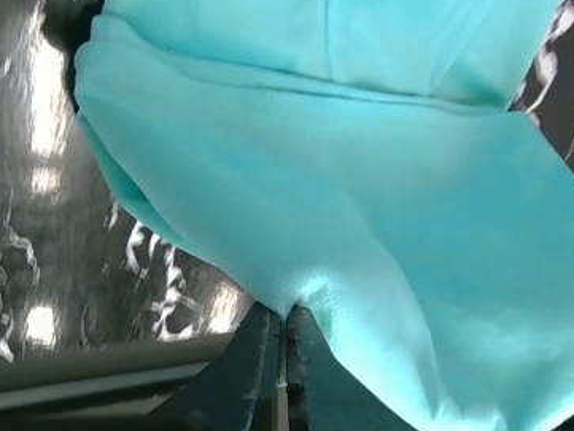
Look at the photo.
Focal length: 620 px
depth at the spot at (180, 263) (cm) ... 31
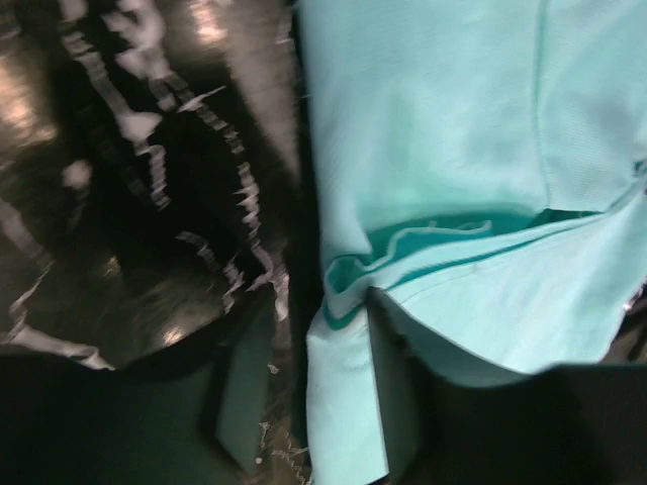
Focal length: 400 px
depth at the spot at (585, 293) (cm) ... 26
